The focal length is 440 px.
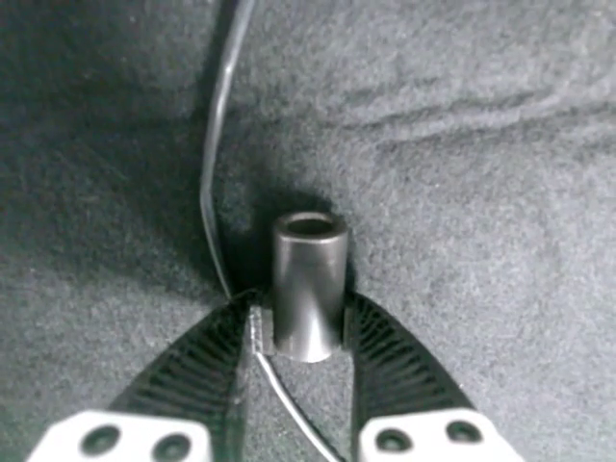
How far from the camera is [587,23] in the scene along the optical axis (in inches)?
4.84

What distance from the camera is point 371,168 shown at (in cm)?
14.0

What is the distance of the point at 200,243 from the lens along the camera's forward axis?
0.15 metres

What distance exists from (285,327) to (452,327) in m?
0.07

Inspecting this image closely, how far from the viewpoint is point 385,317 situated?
0.383 feet

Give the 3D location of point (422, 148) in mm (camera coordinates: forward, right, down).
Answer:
(137, 37, -24)

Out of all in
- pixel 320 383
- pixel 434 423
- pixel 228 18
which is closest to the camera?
pixel 434 423

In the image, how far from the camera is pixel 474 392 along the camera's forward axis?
17.1cm

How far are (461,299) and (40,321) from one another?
154mm

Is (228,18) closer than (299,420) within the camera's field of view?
Yes

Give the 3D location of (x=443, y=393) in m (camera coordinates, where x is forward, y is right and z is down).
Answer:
(0.088, 0.028, 0.034)

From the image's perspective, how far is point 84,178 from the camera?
0.14 metres

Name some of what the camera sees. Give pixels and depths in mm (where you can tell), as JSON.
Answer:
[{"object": "dark metal sleeve", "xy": [308, 279], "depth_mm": 119}, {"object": "thin wire", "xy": [212, 144]}]

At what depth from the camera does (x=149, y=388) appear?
8.7 cm

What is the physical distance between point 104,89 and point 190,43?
0.099 feet

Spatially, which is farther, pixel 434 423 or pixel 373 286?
pixel 373 286

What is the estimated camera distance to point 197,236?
0.486 feet

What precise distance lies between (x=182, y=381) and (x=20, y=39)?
110 mm
